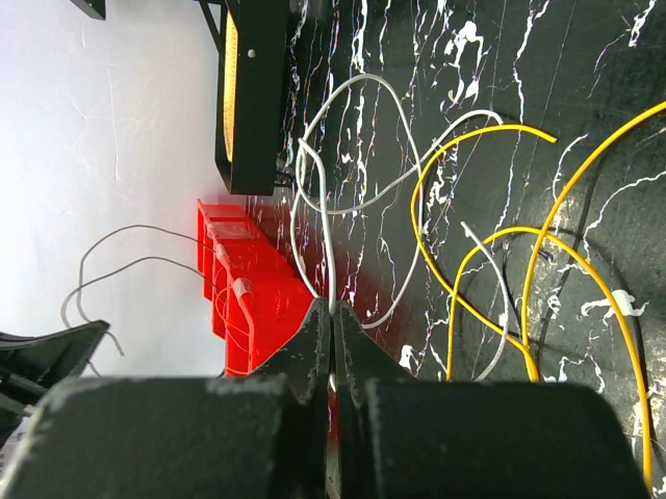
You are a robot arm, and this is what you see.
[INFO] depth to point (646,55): 13.4 cm
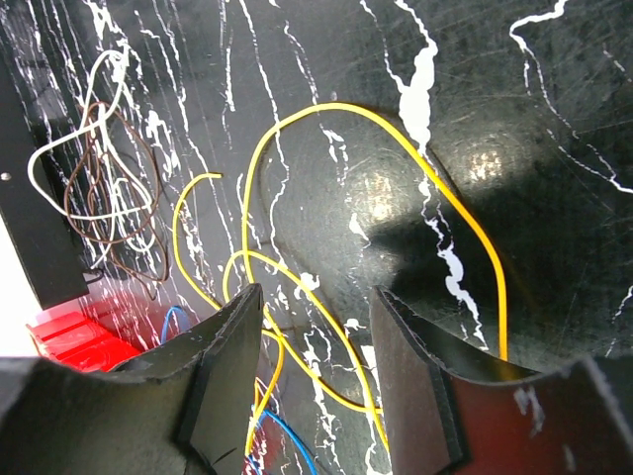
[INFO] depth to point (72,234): 52.4 cm
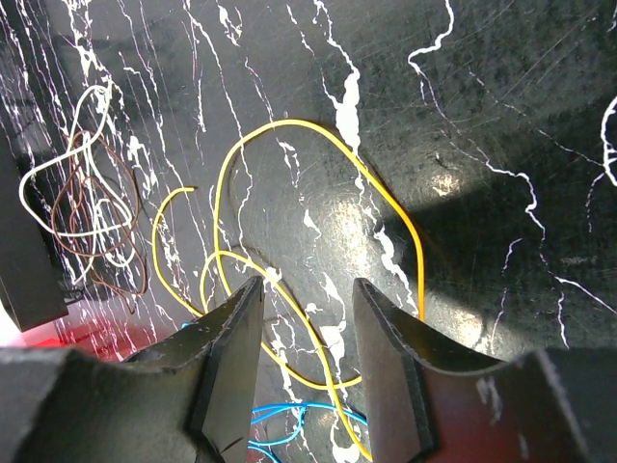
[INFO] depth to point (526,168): 11.2 cm
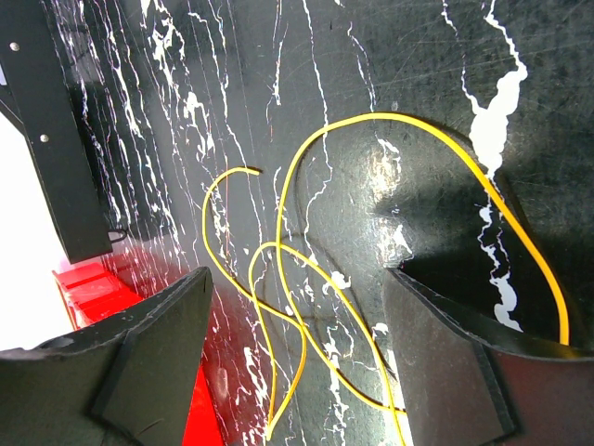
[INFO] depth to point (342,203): 16.0 cm
